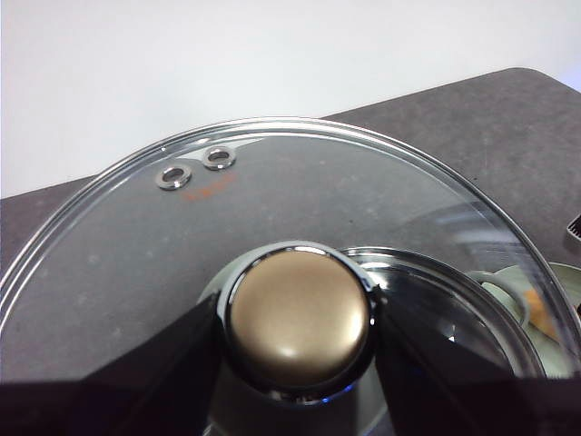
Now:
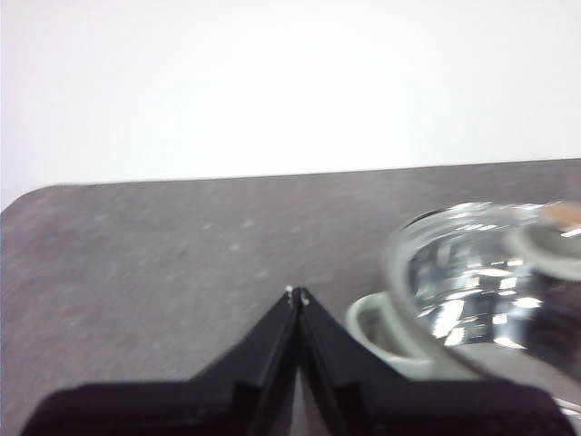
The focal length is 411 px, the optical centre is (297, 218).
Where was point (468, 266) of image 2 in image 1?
hidden
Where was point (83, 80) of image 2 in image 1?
out of view
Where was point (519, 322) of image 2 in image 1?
hidden
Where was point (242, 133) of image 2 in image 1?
[64, 137]
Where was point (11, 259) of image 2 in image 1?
out of view
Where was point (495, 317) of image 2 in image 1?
hidden
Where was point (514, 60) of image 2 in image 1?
[353, 13]
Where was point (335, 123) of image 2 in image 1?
[175, 108]
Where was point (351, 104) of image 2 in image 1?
[188, 84]
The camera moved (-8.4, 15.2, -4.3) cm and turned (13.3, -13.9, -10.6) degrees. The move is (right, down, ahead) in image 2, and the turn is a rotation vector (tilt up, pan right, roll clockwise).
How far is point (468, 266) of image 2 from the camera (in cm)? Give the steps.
Same point in image 1: hidden, so can't triangulate
Depth by eye ~ 40.4 cm
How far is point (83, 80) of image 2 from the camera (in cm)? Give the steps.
Same point in image 1: out of view, so can't triangulate
Depth by eye ~ 73.1 cm
